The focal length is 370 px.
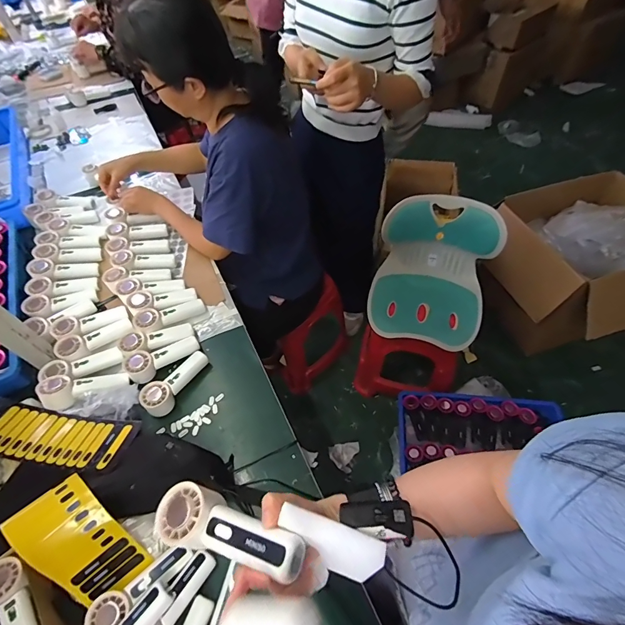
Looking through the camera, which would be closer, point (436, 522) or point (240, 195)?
point (436, 522)

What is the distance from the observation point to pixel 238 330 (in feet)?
2.819

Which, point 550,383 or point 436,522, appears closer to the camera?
point 436,522

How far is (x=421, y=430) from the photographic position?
1.268 m

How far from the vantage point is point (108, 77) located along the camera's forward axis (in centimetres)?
167.2

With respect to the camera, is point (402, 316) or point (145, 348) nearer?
point (145, 348)

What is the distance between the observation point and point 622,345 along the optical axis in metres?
1.540

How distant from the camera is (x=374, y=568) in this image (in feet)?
1.123

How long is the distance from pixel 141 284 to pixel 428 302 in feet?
2.794

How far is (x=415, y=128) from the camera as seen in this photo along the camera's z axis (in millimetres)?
1800

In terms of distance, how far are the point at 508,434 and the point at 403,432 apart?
34.0cm

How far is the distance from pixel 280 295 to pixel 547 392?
1.176 metres

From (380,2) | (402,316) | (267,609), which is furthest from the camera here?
(402,316)

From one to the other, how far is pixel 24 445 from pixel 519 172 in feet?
8.416

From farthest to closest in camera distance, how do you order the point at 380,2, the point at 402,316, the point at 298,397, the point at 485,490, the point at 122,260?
the point at 298,397 > the point at 402,316 > the point at 122,260 > the point at 380,2 > the point at 485,490

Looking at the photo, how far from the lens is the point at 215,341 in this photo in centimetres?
85.0

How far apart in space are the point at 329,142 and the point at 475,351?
41.36 inches

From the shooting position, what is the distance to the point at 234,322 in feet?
2.866

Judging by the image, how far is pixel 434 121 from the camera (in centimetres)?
254.3

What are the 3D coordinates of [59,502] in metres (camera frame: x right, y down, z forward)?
(-0.381, 0.287, 0.556)

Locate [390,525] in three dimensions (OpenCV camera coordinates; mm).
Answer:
(74, 203, 351)

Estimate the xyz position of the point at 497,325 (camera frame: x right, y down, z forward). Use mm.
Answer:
(781, 57, 1559)

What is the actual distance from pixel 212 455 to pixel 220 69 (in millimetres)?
781
